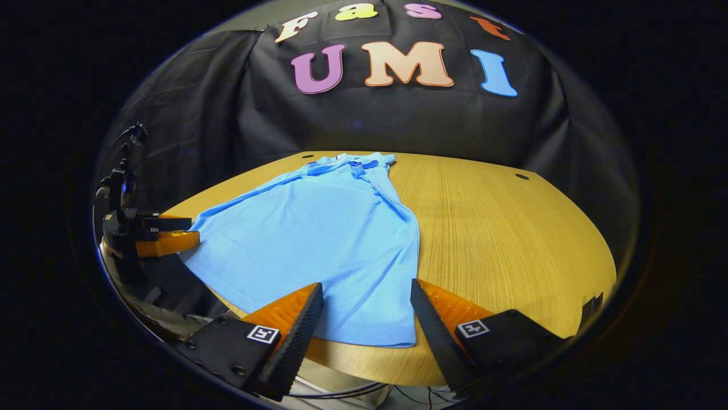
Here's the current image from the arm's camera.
Say whether the surface at (263,182) is located less than 30cm from the camera that shot this.
=> no
Say whether the table at pixel (500,228) is located less than 10cm from the camera that shot this.
=> no
Say whether the surface at (238,201) is located less than 20cm from the camera that shot this.
=> no
Say whether the surface at (294,245) is located less than 10cm from the camera that shot this.
=> no
Say whether the surface at (282,316) is located less than 6cm from the camera that shot this.
=> no
Say whether the surface at (264,152) is located less than 200cm from the camera that shot this.
=> yes
Compute the depth of the surface at (249,323) in camera coordinates. Give it in cm.
=> approx. 6.6cm
I want to know how far the surface at (396,327) is from the camera. Give it in cm.
=> approx. 11.6cm
